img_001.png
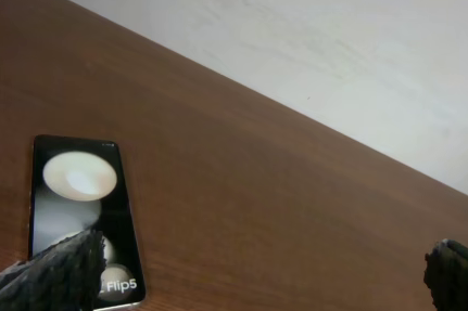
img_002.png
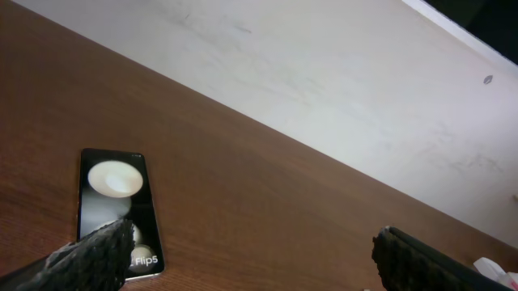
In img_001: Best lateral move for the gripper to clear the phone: right.
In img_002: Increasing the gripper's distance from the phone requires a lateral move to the right.
